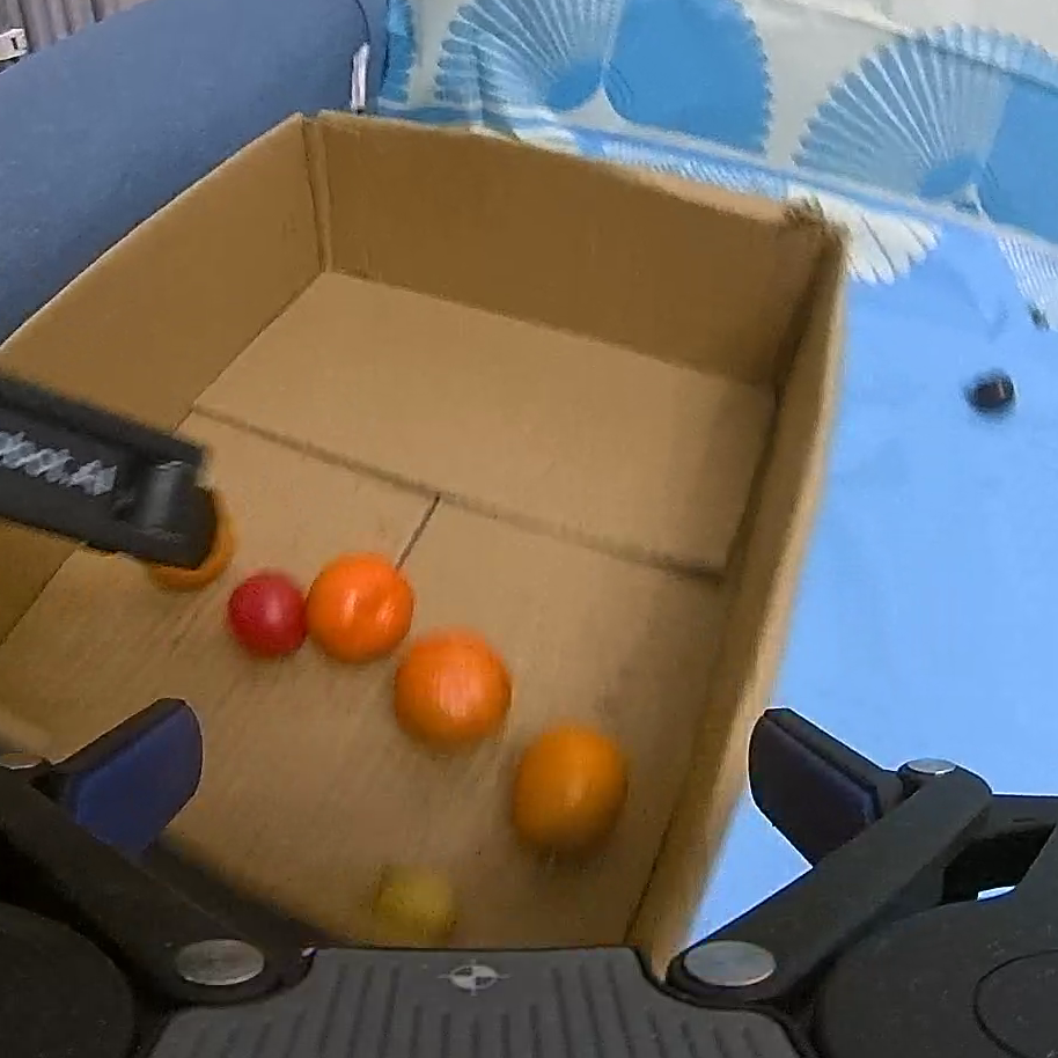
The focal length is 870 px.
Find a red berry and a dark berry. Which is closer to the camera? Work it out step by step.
Red berry: at (269, 604), depth: about 30.8 cm
Dark berry: at (990, 396), depth: about 44.2 cm
Compare the depths: 30.8 < 44.2
Answer: red berry
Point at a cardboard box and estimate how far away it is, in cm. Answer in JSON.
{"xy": [545, 380], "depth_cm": 42.9}
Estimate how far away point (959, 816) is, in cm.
7.6
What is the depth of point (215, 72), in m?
0.487
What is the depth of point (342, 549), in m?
0.361
